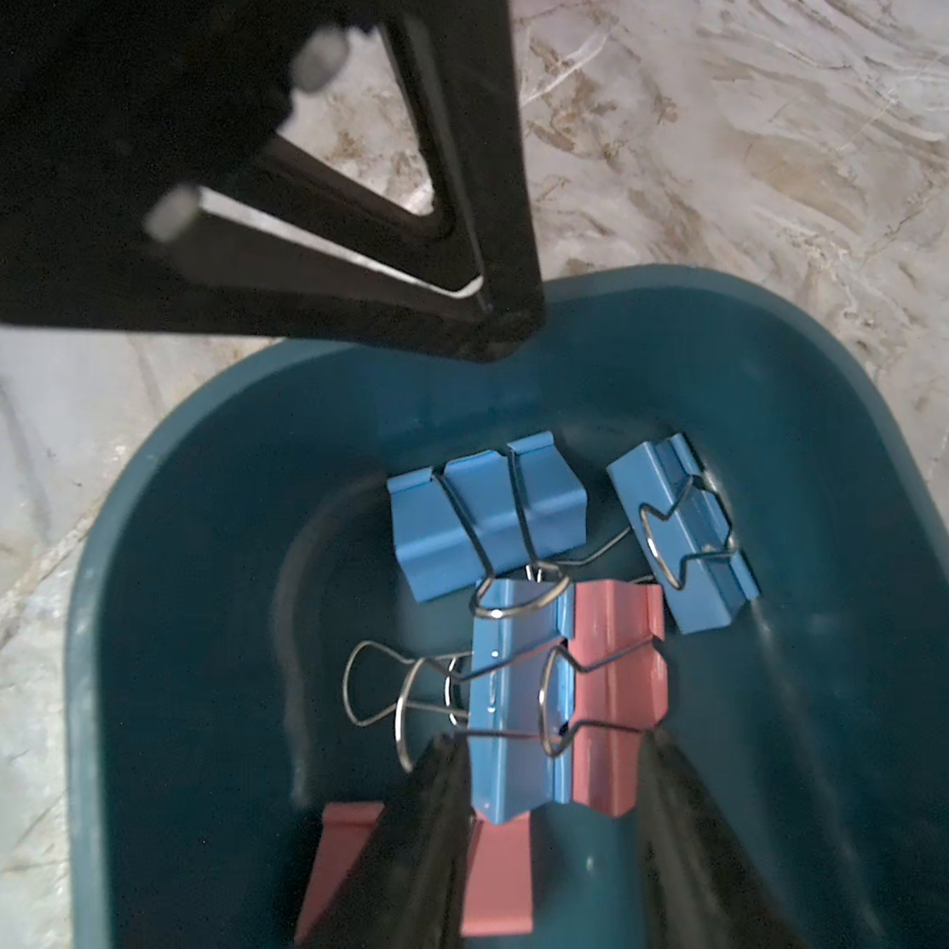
tool tip to the blue binder clip at (677, 517) along axis:
73 millimeters.
the pink clip at (620, 695) horizontal side vs hand:
Right.
the blue binder clip at (677, 517) side relative to gripper (left/right):
Right.
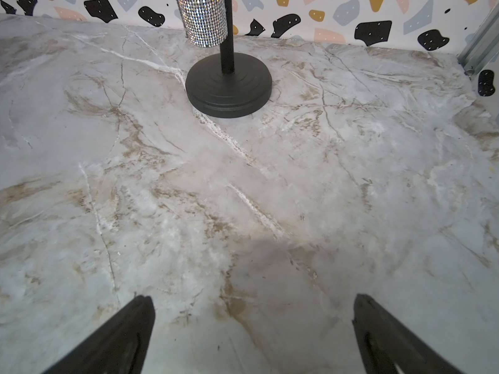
tool tip to the round black stand at (230, 79) along axis:
221 millimeters.
the round black stand at (230, 79) horizontal side vs hand:
Left.
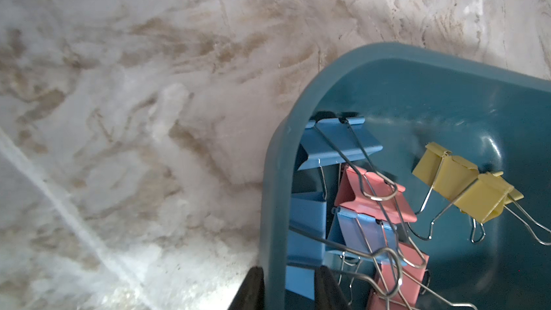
tool tip to the pink binder clip at (351, 199) along axis:
42 millimeters.
the pink binder clip at (351, 199) horizontal side vs hand:
Right.
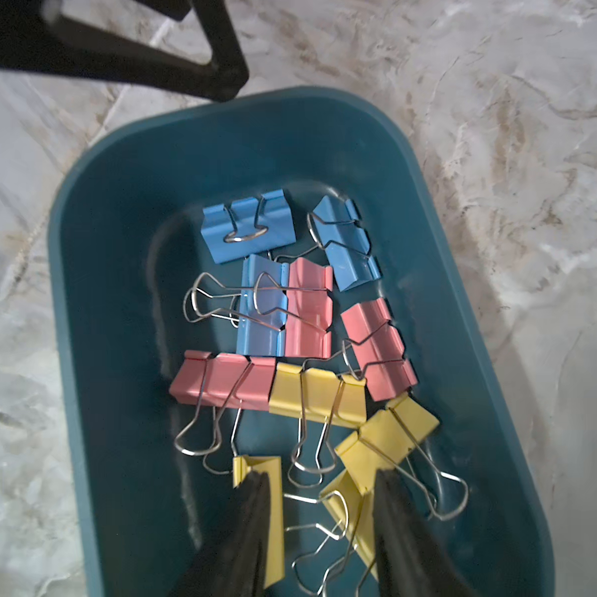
tool tip to the yellow clip at (320, 380) along axis:
84 millimeters.
